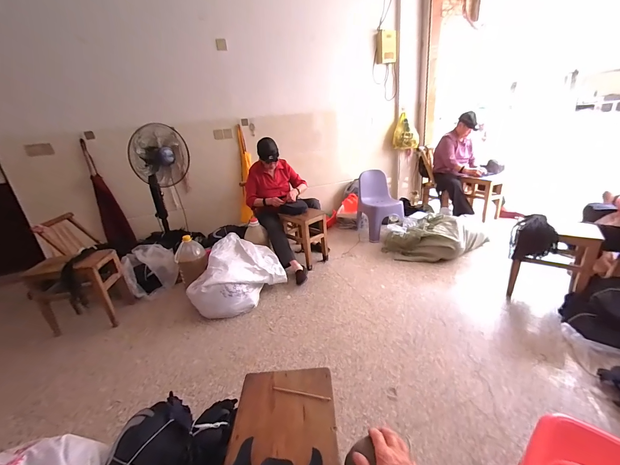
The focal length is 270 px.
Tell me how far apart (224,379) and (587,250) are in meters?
1.813

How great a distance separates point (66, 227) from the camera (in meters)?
1.682

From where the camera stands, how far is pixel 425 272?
1.824 metres

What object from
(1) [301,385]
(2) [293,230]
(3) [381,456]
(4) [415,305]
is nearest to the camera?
(3) [381,456]

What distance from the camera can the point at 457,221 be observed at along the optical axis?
1975 mm

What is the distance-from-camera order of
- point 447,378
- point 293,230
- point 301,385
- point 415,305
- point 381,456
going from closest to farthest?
1. point 381,456
2. point 301,385
3. point 447,378
4. point 415,305
5. point 293,230

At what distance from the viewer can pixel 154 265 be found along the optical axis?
1.809 meters

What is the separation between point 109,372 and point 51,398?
0.261 m

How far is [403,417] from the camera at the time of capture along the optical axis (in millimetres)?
982

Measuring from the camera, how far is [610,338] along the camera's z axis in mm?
1164

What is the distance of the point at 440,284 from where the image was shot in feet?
5.554

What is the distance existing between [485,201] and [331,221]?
139.6 cm

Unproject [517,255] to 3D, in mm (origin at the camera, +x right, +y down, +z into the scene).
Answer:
(1120, 125, 1465)

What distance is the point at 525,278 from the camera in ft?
5.693

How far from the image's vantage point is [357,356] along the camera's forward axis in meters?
1.260

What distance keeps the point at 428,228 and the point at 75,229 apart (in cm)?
240.3

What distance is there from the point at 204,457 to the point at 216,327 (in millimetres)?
823

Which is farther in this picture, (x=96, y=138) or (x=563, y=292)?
(x=96, y=138)

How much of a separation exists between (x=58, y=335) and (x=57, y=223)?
676 millimetres

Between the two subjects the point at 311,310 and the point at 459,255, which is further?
the point at 459,255

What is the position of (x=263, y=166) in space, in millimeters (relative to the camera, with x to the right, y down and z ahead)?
(-367, -522, 2138)

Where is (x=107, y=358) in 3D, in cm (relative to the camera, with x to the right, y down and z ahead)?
(-105.5, 65.9, 141.1)
